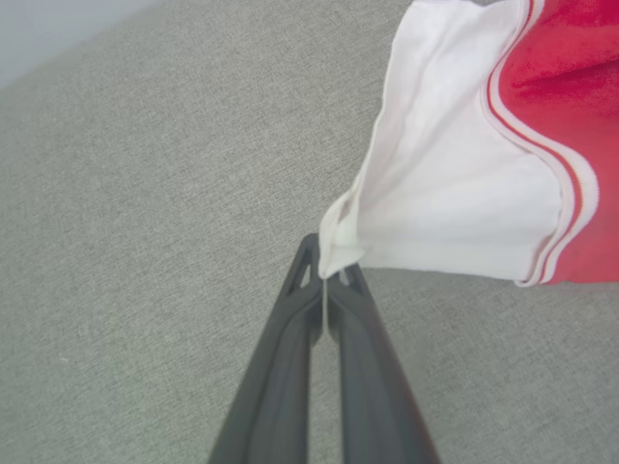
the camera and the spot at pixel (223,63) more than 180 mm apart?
yes
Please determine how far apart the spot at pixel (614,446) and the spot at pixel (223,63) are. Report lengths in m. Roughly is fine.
Somewhere around 0.34 m.
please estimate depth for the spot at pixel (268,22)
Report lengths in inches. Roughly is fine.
The camera is 10 in from the spot at pixel (268,22).
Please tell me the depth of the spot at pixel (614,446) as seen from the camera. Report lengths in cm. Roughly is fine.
The depth is 15 cm.
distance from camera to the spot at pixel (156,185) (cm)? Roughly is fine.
Estimated at 23 cm.
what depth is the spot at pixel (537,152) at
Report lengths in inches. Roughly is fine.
I'd say 6 in.
